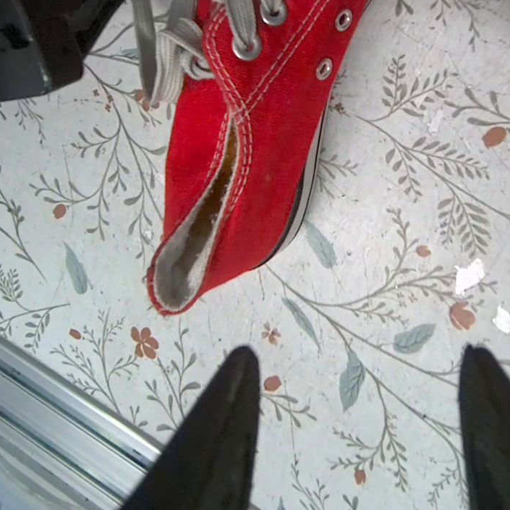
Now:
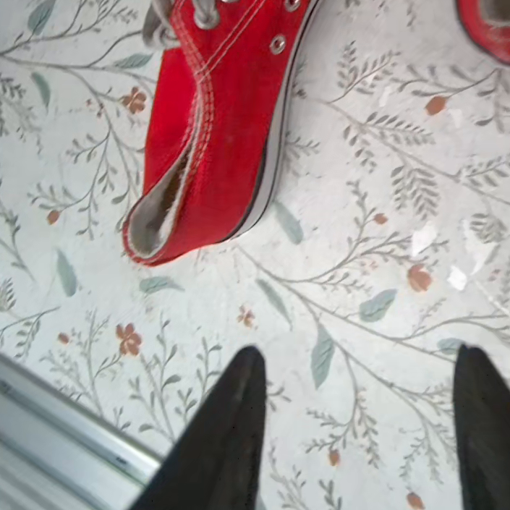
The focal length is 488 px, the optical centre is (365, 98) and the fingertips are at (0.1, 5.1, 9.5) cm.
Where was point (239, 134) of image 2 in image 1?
[276, 171]
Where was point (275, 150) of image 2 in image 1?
[310, 175]
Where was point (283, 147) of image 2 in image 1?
[317, 166]
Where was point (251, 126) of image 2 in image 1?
[289, 160]
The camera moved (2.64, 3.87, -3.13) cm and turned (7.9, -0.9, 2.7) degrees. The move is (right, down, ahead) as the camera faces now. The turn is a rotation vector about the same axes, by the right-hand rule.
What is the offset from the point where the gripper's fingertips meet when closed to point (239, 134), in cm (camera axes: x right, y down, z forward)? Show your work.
In image 1: (276, 171)
Lens distortion: small
Corrected for the turn = (276, 171) rotated by (-7.9, 0.9, -2.7) degrees = (286, 245)
Parallax in y = 245 - 134 = 111 px
Pixels from centre = 245 - 98 = 147 px
Depth = (focal length × move down - pixels from centre × move ahead) / parallax = (488 × 3.87 - 147 × (-3.13)) / 111 = (1888.56 - (-460.11)) / 111 = 2348.67 / 111 = 21.2 cm
Right of the camera ≈ -5.5 cm
Down from the camera ≈ 1.4 cm
Offset = (right, down, depth) - fingertips = (-5.5, 1.4, 21.2) - (0.1, 5.1, 9.5) = (-5.6, -3.7, 11.7) cm
Would the fingertips close on that exact spot? no
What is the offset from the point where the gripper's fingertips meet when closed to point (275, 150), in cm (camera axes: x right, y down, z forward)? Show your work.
In image 1: (310, 175)
Lens distortion: small
Corrected for the turn = (310, 175) rotated by (-7.9, 0.9, -2.7) degrees = (322, 248)
Parallax in y = 248 - 150 = 98 px
Pixels from centre = 248 - 98 = 150 px
Depth = (focal length × move down - pixels from centre × move ahead) / parallax = (488 × 3.87 - 150 × (-3.13)) / 98 = (1888.56 - (-469.5)) / 98 = 2358.06 / 98 = 24.1 cm
Right of the camera ≈ -4.4 cm
Down from the camera ≈ 2.4 cm
Offset = (right, down, depth) - fingertips = (-4.4, 2.4, 24.1) - (0.1, 5.1, 9.5) = (-4.5, -2.7, 14.6) cm
Would the fingertips close on that exact spot? no
